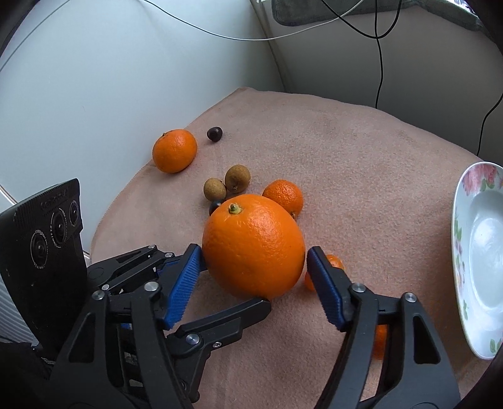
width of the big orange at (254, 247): 58 mm.
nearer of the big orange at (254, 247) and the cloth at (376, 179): The big orange.
